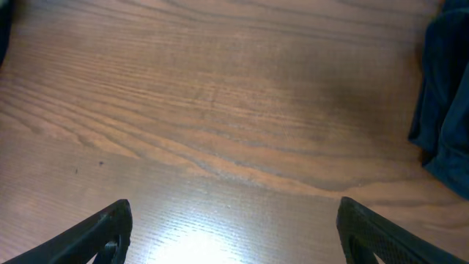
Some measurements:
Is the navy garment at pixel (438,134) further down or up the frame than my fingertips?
The navy garment at pixel (438,134) is further up in the frame.
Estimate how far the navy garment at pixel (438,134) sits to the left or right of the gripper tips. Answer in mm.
Roughly 206 mm right for the navy garment at pixel (438,134).
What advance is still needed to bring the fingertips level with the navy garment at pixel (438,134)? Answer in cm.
About 14.3 cm, forward only.
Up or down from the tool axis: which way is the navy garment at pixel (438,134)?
For pointing at the navy garment at pixel (438,134), the required vertical shift in the end effector's frame is down.
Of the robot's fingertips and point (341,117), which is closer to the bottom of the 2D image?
The robot's fingertips are closer to the bottom edge than point (341,117).
